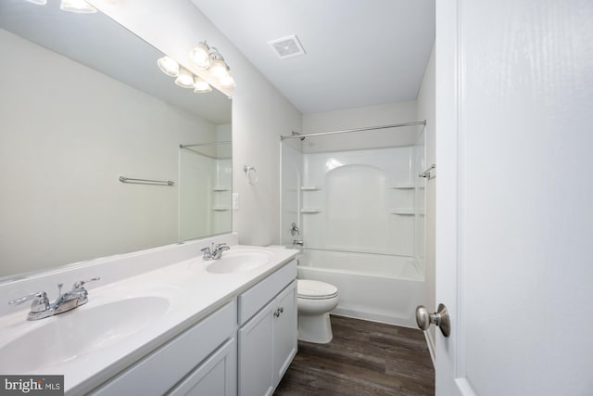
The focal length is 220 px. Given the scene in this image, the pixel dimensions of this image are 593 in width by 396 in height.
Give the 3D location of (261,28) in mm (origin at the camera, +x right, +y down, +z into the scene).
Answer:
(-263, -1285, 1670)

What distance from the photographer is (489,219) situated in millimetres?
380

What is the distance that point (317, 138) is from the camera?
333 cm

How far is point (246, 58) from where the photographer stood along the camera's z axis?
2.03m

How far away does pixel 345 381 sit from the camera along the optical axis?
5.02 ft

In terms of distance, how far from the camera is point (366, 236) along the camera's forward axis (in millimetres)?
3133

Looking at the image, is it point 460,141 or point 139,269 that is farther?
point 139,269

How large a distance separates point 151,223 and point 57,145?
514 mm

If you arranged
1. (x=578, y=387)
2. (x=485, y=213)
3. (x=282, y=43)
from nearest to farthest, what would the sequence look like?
(x=578, y=387)
(x=485, y=213)
(x=282, y=43)

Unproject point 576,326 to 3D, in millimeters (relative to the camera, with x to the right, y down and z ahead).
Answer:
(288, 132, 226)

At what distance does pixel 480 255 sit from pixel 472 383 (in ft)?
0.83

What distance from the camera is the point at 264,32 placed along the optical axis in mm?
1718

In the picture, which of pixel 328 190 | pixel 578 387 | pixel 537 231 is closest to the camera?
pixel 578 387

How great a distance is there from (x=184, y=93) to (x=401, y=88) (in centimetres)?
233

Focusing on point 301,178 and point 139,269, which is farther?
point 301,178

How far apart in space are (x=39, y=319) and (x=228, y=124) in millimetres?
1474

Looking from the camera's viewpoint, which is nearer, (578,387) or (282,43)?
(578,387)

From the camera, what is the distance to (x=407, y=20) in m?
1.59

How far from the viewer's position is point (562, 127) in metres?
0.25

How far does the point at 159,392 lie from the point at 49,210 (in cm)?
78

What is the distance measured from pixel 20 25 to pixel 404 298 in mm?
2955

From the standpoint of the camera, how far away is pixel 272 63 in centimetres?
210

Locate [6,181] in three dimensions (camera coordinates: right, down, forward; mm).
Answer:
(-983, -57, 748)
